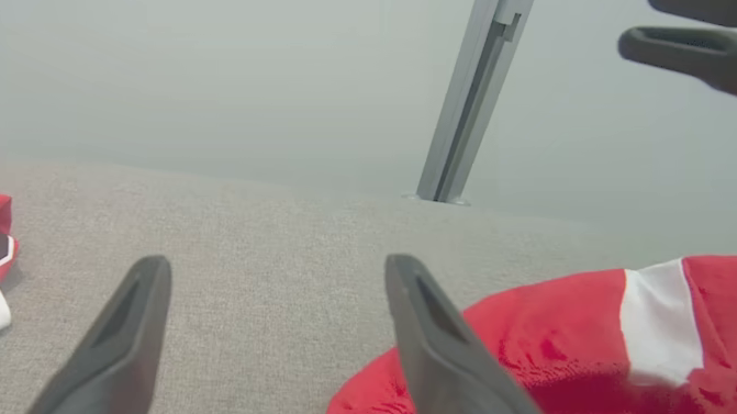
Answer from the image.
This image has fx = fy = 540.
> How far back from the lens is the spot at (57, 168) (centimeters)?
approximately 37.3 cm
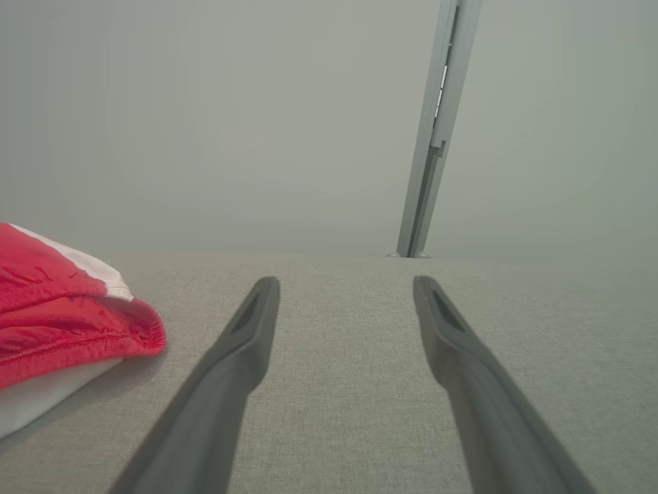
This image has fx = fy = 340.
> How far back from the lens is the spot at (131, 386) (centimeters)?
approximately 23.3 cm
